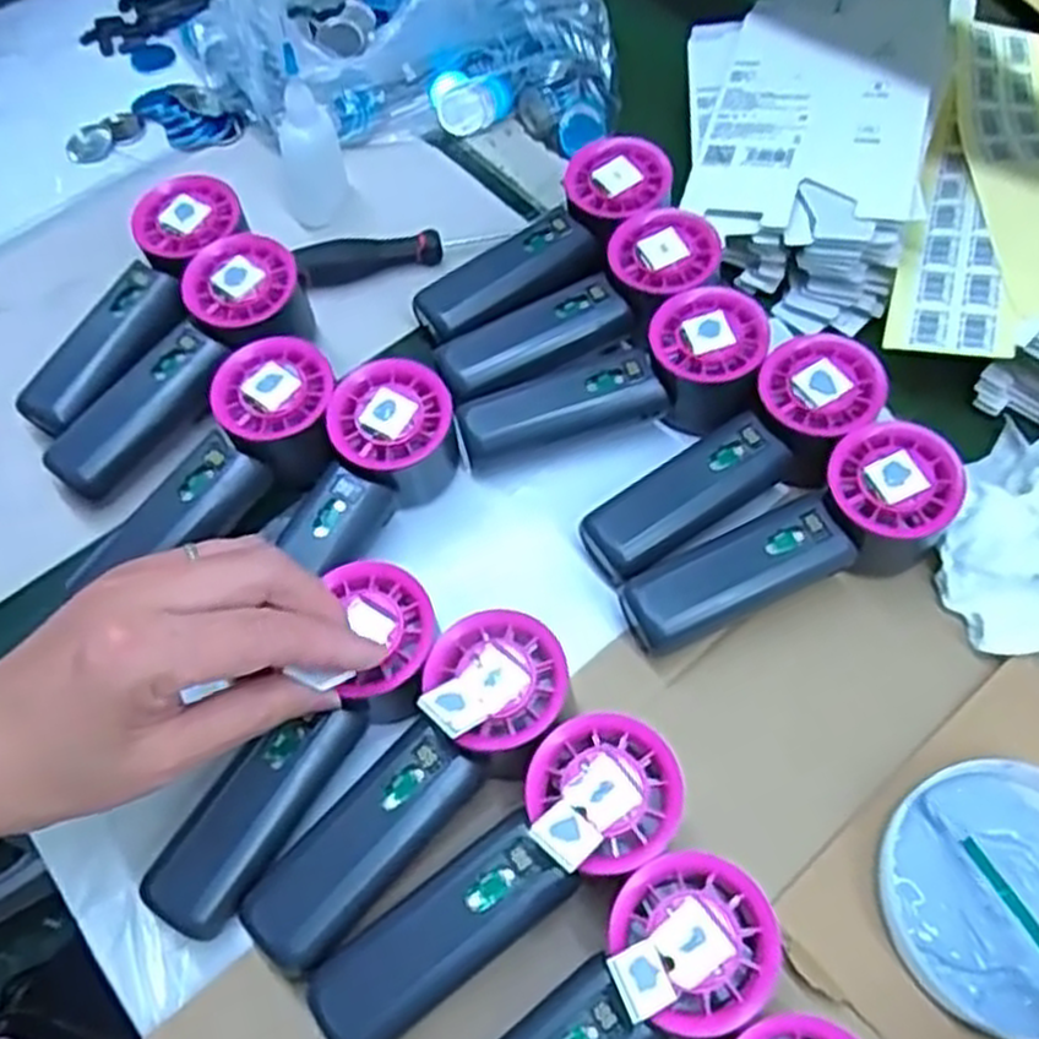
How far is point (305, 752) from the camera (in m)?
0.363
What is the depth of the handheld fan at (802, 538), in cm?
42.2
